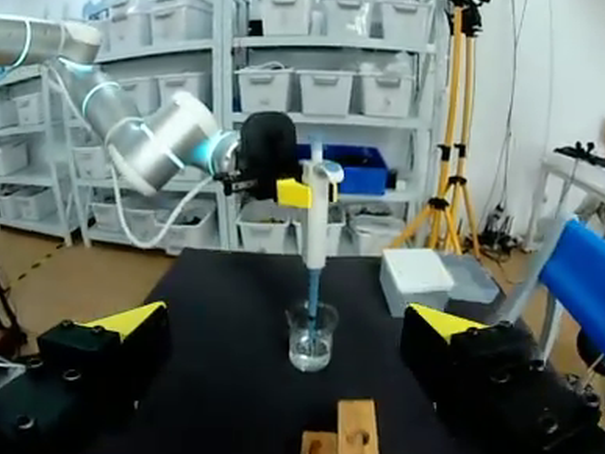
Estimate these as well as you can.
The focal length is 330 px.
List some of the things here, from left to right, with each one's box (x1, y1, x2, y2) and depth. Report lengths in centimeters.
1. white storage bin: [14, 92, 44, 125], 184.9 cm
2. white storage bin: [72, 147, 113, 180], 193.1 cm
3. white storage bin: [156, 72, 211, 105], 175.5 cm
4. white storage bin: [238, 66, 294, 113], 163.7 cm
5. white storage bin: [238, 200, 291, 254], 190.2 cm
6. glass beaker: [286, 302, 338, 373], 39.0 cm
7. blue plastic bin: [297, 144, 389, 196], 171.3 cm
8. white storage bin: [299, 70, 355, 116], 160.8 cm
9. white storage bin: [360, 74, 416, 117], 159.6 cm
10. white storage bin: [380, 0, 431, 47], 150.7 cm
11. white storage bin: [380, 249, 453, 318], 51.6 cm
12. yellow tripod: [391, 0, 480, 257], 162.9 cm

